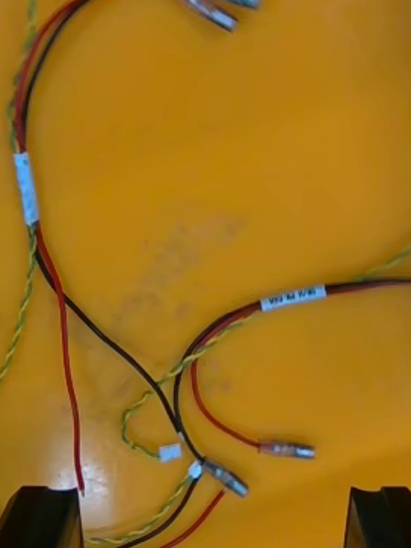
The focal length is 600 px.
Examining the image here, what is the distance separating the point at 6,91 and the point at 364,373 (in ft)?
0.543

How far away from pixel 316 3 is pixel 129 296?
118 mm

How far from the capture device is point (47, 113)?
19.0 centimetres

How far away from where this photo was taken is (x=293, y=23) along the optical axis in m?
0.184

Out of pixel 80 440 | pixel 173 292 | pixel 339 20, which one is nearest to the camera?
pixel 339 20

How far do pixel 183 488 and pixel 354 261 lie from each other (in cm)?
11.5

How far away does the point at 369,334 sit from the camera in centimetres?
22.9

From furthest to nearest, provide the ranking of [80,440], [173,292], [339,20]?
1. [80,440]
2. [173,292]
3. [339,20]

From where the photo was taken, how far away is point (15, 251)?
0.678 ft

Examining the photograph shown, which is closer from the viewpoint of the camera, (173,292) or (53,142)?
(53,142)

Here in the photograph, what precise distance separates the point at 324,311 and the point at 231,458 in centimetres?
7.2

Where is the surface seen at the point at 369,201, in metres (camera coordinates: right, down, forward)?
(0.058, -0.026, 0.209)

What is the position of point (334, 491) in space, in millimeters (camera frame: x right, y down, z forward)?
(54, 90, 256)

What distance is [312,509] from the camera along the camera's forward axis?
0.849 ft

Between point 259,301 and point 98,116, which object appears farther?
point 259,301

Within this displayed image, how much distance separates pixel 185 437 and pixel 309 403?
0.164 feet

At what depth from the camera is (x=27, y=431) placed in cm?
23.5

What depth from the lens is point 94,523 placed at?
9.97 inches

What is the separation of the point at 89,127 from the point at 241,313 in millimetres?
85

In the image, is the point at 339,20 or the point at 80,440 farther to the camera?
the point at 80,440

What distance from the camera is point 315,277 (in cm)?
21.8

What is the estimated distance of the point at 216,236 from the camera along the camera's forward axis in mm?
210

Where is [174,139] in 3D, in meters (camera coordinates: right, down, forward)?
(-0.010, -0.045, 0.196)
